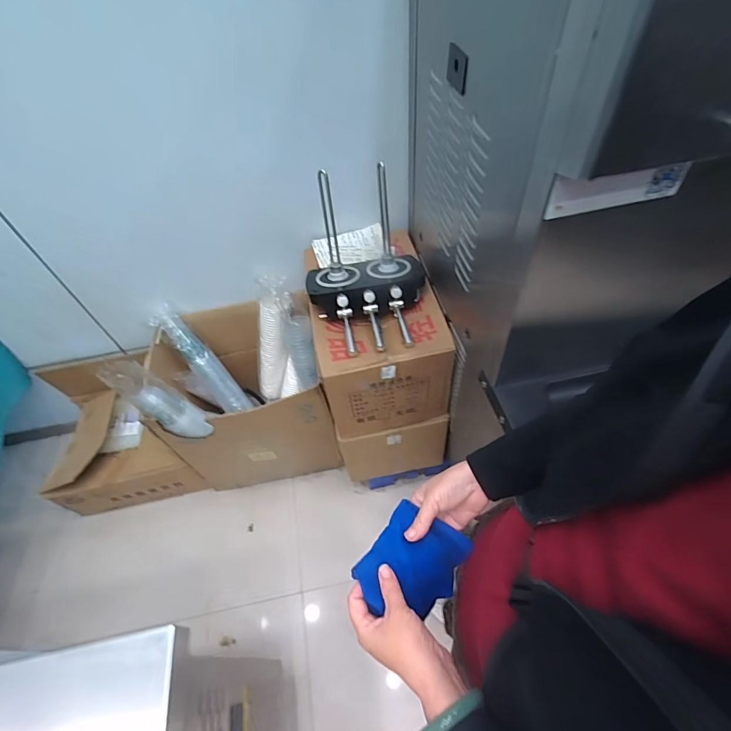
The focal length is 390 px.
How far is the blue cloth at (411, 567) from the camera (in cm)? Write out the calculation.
Opposite edges: (444, 521), (375, 617)
Actual size ≈ 13.6 cm
Size in the image = √((444 - 375)² + (617 - 521)²) = 118 px
Distance = focal length · actual size / size in the image = 390 · 13.6 / 118 = 44.9 cm
